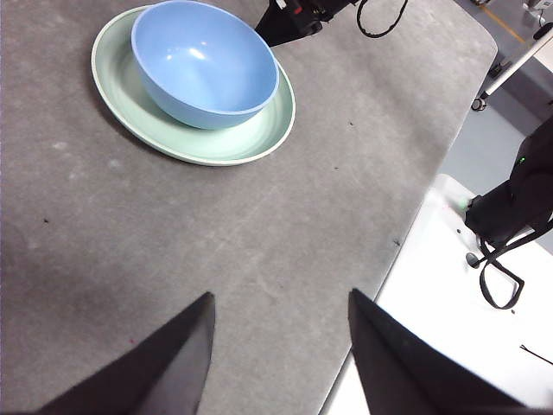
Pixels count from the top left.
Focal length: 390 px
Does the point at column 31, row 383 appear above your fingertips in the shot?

no

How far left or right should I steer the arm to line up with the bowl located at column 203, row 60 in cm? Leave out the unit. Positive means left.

8.6

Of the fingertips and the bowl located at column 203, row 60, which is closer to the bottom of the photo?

the fingertips

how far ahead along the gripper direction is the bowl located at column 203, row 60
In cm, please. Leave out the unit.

34.7

